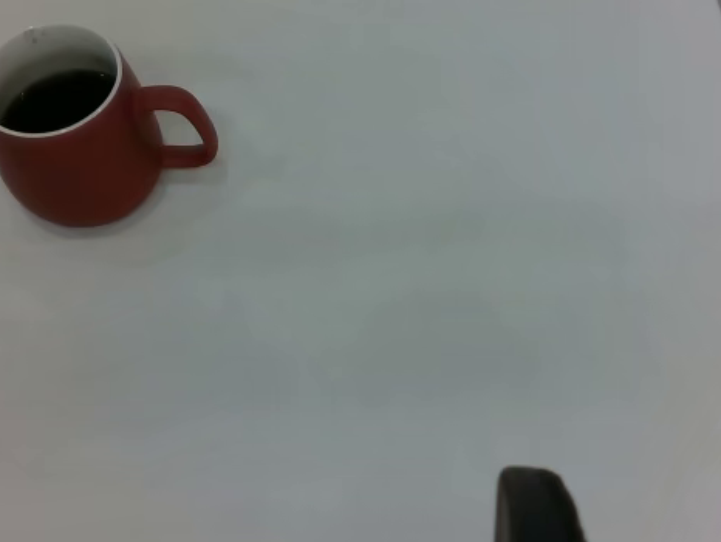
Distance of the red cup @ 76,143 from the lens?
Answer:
It's roughly 19.4 in from the lens.
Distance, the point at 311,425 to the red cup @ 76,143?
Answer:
I'd say 7.6 in.
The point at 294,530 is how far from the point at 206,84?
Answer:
Looks like 11.7 in.
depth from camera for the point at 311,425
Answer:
19.5 in from the camera.
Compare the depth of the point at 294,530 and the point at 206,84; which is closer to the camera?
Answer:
The point at 294,530 sits closer.
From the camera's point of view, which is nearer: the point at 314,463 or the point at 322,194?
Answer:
the point at 314,463
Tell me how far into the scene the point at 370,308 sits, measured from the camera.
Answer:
Depth: 20.9 in.
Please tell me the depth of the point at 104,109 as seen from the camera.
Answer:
I'd estimate 19.5 in.
